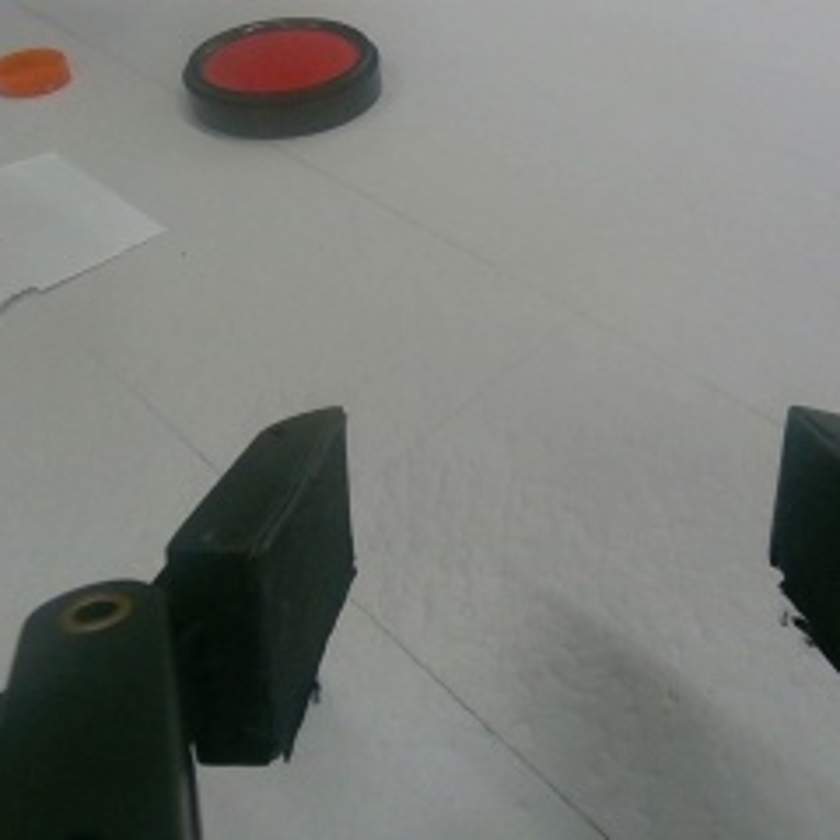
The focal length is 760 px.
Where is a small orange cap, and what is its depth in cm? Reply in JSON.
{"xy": [29, 71], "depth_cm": 28.0}
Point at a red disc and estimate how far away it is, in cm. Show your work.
Pixel: (278, 61)
Endpoints: (208, 61), (358, 61)
Apparent size = 358 - 208 = 150 px
Actual size ≈ 5.5 cm
Depth = focal length × actual size / apparent size = 760 × 5.5 / 150 = 27.9 cm
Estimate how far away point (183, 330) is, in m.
0.193
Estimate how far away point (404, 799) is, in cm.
11.9
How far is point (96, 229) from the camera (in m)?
0.223
